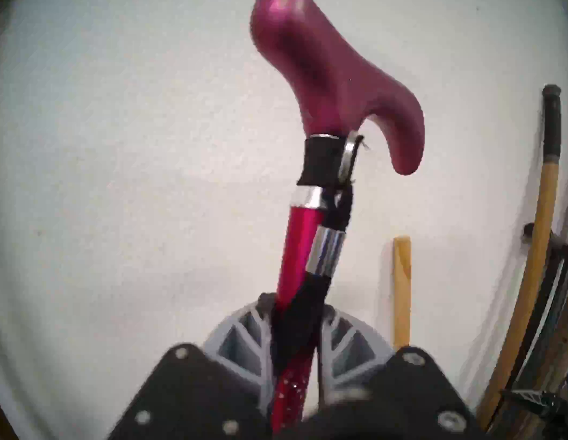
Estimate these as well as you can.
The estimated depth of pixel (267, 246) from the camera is 27.8 cm.
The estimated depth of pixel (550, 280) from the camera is 50.5 cm.
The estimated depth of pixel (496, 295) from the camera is 47.7 cm.
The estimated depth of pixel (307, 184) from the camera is 9.0 cm.
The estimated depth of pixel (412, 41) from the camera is 30.1 cm.
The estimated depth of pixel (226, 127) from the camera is 24.4 cm.
